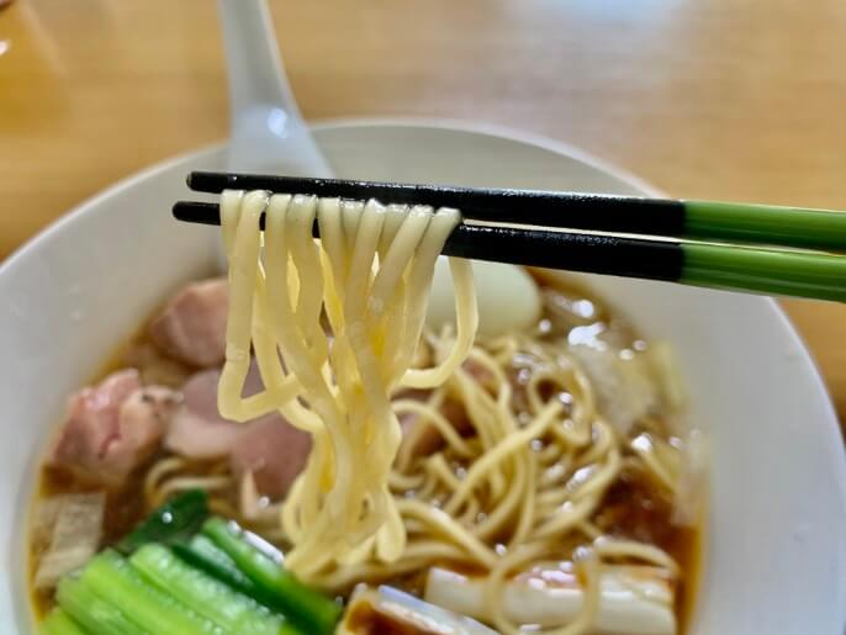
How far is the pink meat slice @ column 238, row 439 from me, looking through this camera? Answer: 0.341 meters.
